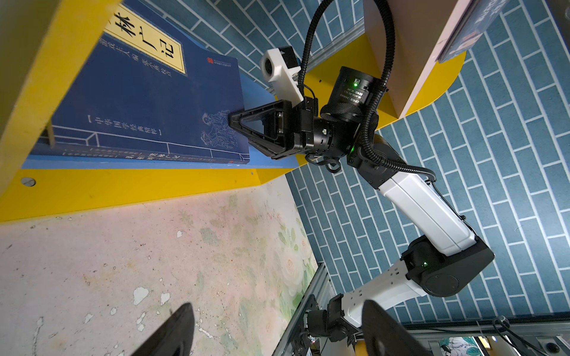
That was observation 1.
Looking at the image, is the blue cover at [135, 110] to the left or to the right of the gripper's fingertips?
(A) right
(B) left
B
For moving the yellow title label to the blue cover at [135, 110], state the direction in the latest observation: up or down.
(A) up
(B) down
B
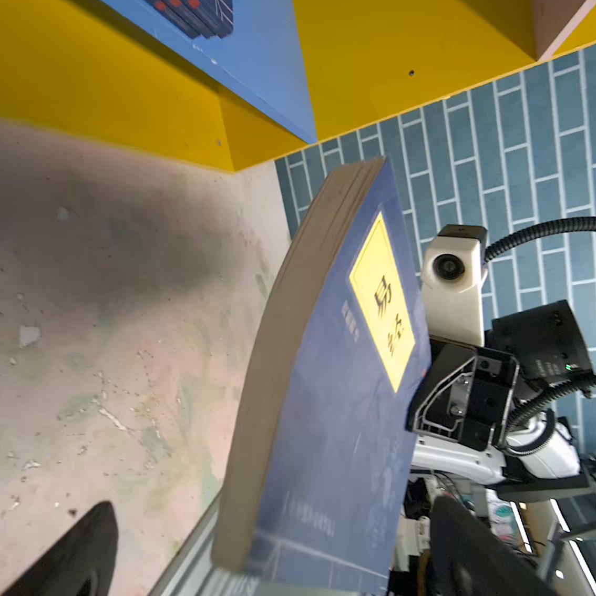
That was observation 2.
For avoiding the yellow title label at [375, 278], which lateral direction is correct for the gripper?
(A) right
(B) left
B
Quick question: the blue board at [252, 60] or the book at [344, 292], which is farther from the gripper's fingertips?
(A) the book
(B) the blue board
B
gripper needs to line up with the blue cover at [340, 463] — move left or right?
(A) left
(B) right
B
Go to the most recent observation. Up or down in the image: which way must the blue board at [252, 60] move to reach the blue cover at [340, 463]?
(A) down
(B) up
A
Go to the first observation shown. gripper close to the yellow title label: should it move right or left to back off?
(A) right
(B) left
A
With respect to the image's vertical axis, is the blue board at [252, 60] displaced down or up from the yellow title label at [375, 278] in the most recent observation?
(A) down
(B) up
B
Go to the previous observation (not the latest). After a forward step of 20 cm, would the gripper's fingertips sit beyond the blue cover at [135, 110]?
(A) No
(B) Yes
B
